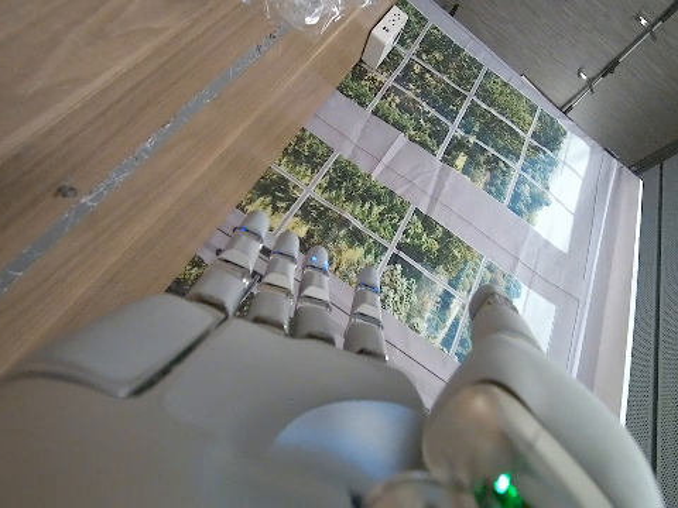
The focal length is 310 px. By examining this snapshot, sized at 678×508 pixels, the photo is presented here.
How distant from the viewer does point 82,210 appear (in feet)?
0.91

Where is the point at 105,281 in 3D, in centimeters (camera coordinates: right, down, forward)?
(-24.4, 2.8, 35.7)

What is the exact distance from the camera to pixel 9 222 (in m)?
0.23

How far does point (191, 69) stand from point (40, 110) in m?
0.12

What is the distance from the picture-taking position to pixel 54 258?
0.908ft

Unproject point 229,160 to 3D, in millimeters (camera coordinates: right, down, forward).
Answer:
(-149, -120, 460)

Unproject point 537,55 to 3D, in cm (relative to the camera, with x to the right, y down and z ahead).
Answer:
(108.9, -99.8, 165.1)

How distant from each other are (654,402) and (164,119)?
175.9 cm

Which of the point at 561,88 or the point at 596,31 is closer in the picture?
the point at 596,31

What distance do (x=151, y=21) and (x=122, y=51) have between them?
29 millimetres

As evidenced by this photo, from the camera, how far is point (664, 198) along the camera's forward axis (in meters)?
1.55

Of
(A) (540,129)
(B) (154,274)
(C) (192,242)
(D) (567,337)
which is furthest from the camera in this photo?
(A) (540,129)

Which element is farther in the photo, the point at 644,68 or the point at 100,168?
the point at 644,68

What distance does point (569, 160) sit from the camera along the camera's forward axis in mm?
860

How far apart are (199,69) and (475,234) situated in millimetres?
596

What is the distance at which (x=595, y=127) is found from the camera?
1.77m

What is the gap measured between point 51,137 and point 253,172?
1.178 feet

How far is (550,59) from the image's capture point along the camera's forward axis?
5.374 feet

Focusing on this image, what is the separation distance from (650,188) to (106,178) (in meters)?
2.44

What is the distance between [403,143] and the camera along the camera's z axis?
2.429ft

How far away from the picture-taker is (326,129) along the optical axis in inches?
27.68

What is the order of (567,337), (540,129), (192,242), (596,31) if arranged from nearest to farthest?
(192,242) → (567,337) → (540,129) → (596,31)
